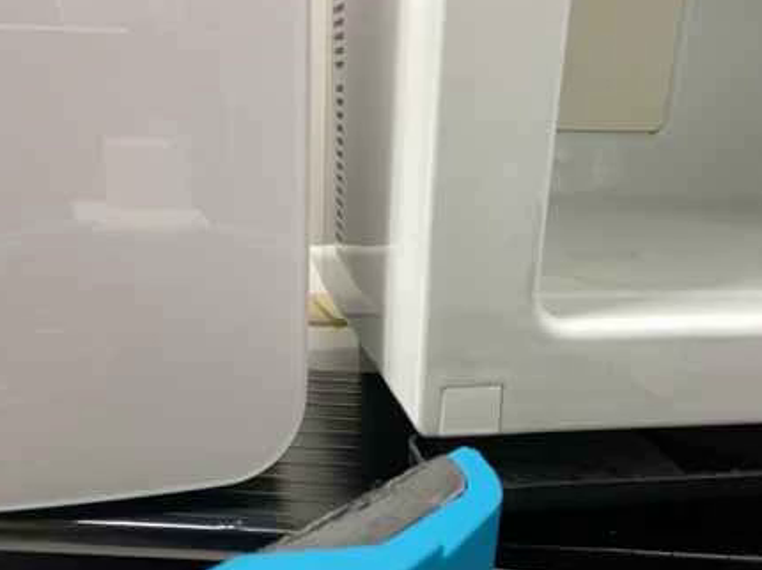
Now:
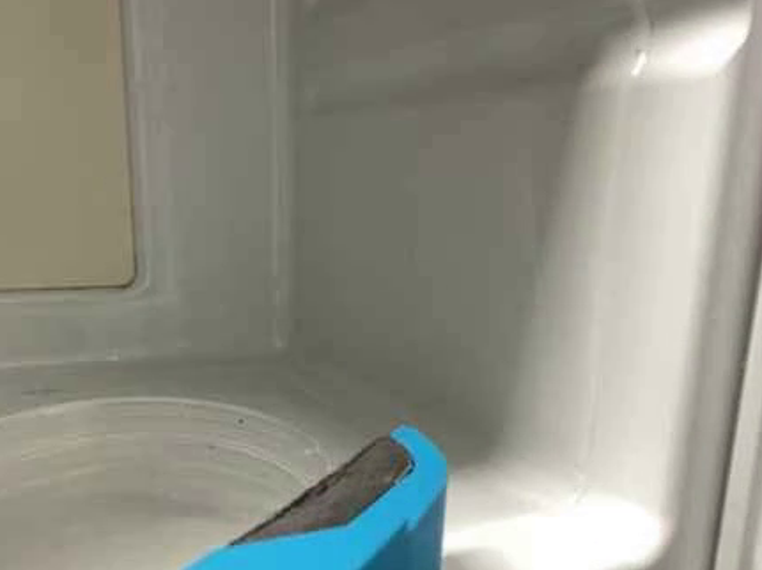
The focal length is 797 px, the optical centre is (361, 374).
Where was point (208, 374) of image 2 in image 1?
[712, 208]
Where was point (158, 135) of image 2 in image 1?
[705, 4]
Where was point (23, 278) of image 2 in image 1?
[582, 122]
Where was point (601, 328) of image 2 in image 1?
out of view
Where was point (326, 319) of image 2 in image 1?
out of view
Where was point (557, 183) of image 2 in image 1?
out of view
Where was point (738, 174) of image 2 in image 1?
out of view
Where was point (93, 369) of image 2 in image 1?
[614, 200]
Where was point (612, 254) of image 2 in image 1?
out of view
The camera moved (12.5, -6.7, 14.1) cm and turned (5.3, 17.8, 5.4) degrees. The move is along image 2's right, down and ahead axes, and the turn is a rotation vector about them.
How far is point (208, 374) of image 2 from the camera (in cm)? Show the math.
Match in image 1: (712, 208)
Lens distortion: small
Corrected for the turn = (712, 208) rotated by (-5.3, -17.8, -5.4) degrees = (430, 276)
Parallax in x = 430 - 208 = 222 px
Pixels from centre = 430 - 361 = 69 px
Depth = (focal length * move right - pixels from centre * move ahead) / parallax = (797 * 12.5 - 69 * 14.1) / 222 = (9962.5 - 972.9) / 222 = 8989.6 / 222 = 40.5 cm
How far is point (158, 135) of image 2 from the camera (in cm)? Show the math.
Match in image 1: (705, 4)
Lens distortion: small
Corrected for the turn = (705, 4) rotated by (-5.3, -17.8, -5.4) degrees = (403, 97)
Parallax in x = 403 - 158 = 245 px
Pixels from centre = 403 - 361 = 42 px
Depth = (focal length * move right - pixels from centre * move ahead) / parallax = (797 * 12.5 - 42 * 14.1) / 245 = (9962.5 - 592.2) / 245 = 9370.3 / 245 = 38.2 cm
